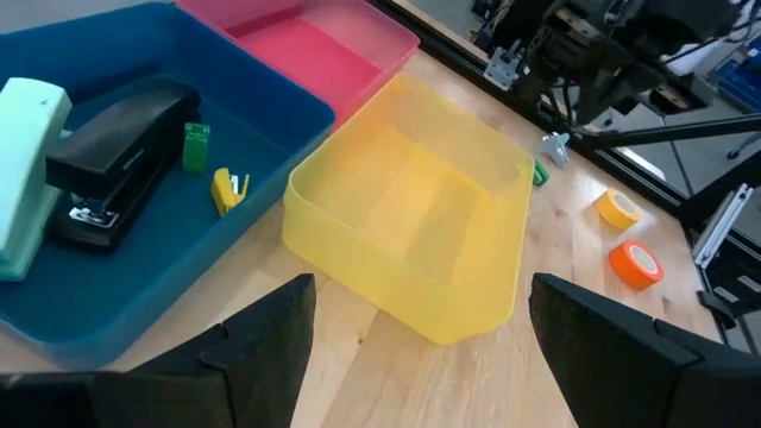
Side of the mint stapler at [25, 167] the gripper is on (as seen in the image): right
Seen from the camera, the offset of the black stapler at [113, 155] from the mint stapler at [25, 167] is 4.1 cm to the right, 0.8 cm up and 1.0 cm forward.
